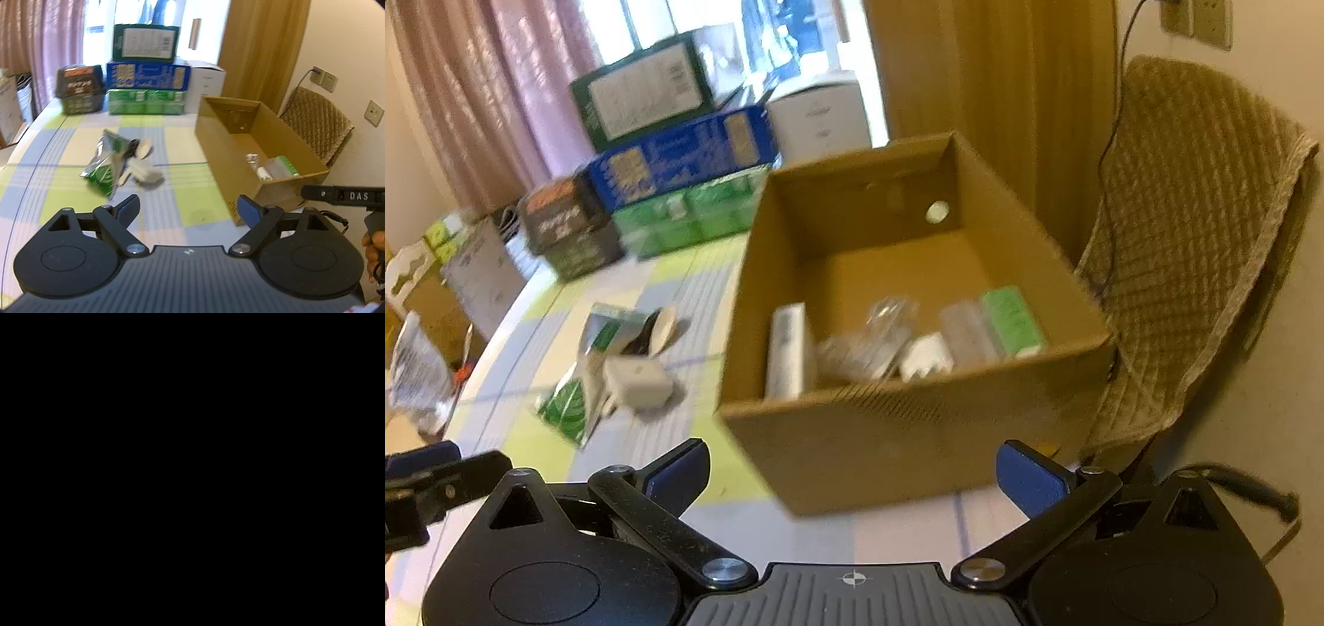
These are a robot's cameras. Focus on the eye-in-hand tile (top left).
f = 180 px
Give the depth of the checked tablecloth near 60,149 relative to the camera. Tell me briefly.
It's roughly 40.6 cm from the lens.
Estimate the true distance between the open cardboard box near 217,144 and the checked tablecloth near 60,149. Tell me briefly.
That's roughly 42.0 cm.
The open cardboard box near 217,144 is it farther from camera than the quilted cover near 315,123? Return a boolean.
false
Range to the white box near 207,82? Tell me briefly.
That's 60.1 cm.
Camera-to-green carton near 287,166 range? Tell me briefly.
41.2 cm from the camera.
